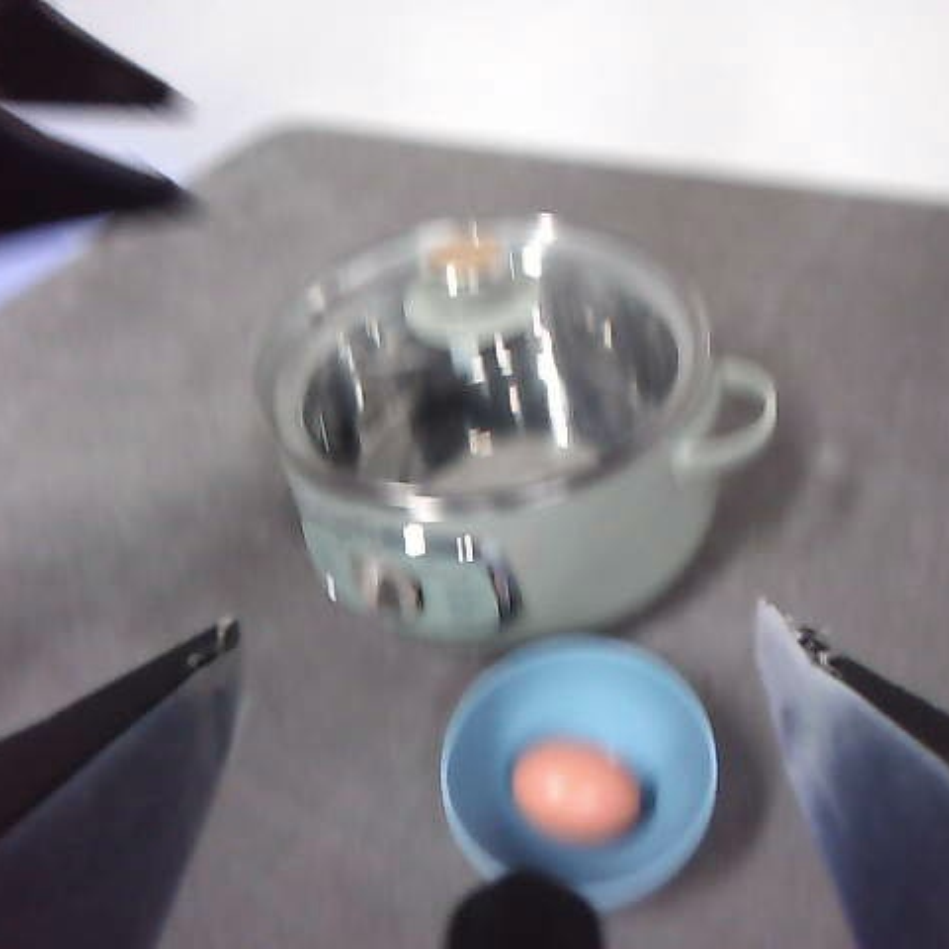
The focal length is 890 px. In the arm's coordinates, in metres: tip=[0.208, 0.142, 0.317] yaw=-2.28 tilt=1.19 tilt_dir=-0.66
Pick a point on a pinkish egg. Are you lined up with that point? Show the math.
Pinkish egg: at (574, 789)
Where the gripper would land if it went straight down: below the image
Gap right in the image ≈ 0.002 m
Gap up in the image ≈ 0.113 m
Image right, in the arm's axes = (cos(yaw), sin(yaw)) = (cos(-2.28), sin(-2.28)) = (-0.651, -0.759)
Image up, in the arm's axes = (-sin(yaw), cos(yaw)) = (0.759, -0.651)
Move = gap right × image right + gap up × image up = 0.002 × (-0.651, -0.759) + 0.113 × (0.759, -0.651) = (0.084, -0.075) m
Goal = tip + move = (0.208, 0.142) + (0.084, -0.075) = (0.292, 0.067) m
Length of the move = √(0.084² + (-0.075)²) = 0.113 m
Lined up (within 0.02 m)? 0.113 ≥ 0.02, so no
